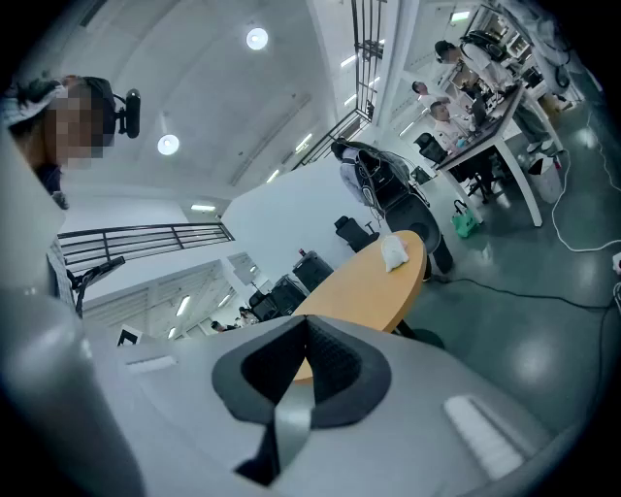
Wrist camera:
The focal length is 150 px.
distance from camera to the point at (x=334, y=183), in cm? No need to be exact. 266 centimeters
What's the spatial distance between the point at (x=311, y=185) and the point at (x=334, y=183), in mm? 438 millimeters
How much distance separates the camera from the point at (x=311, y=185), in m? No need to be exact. 2.76 meters
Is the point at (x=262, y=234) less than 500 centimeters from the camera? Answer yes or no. Yes
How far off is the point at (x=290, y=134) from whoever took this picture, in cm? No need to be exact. 491 centimeters
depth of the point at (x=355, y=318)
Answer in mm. 385 millimeters
